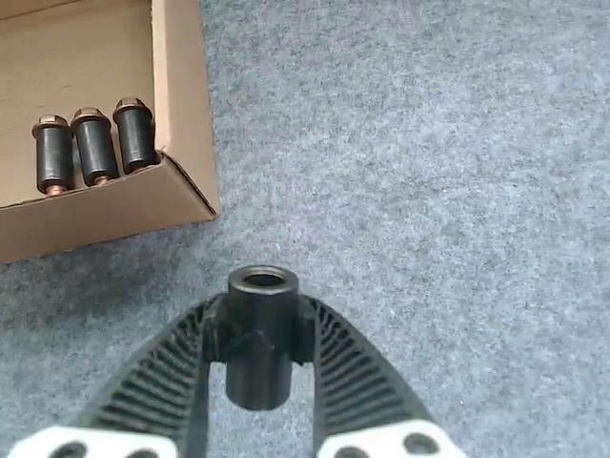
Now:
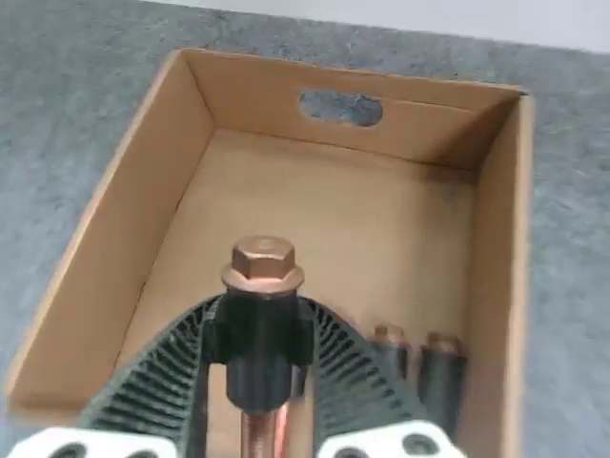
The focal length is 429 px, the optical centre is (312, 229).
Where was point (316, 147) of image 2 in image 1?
[59, 18]
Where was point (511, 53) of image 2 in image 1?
out of view
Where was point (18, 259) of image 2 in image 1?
out of view
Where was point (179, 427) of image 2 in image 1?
on the gripper
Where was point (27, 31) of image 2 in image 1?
out of view
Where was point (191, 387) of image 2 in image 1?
on the gripper
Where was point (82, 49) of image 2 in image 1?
out of view
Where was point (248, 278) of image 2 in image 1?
moved
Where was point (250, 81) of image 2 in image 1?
out of view
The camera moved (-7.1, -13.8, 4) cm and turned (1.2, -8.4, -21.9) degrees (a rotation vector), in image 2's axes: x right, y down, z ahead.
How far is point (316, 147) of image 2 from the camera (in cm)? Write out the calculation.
Same point in image 1: (59, 18)
Lens distortion: small
Without the rotation = (59, 18) rotated by (-1.2, 8.4, 21.9) degrees = (224, -22)
Shift in y = -22 - 147 = -169 px
Pixels from centre = -22 - 229 = -251 px
Depth = (focal length * move down - pixels from centre * move ahead) / shift = (429 * (-13.8) - (-251) * 4) / (-169) = (-5920.2 - (-1004)) / (-169) = -4916.2 / (-169) = 29.1 cm
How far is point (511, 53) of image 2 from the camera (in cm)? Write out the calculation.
Same point in image 1: out of view, so can't triangulate
Estimated depth ~ 31.7 cm
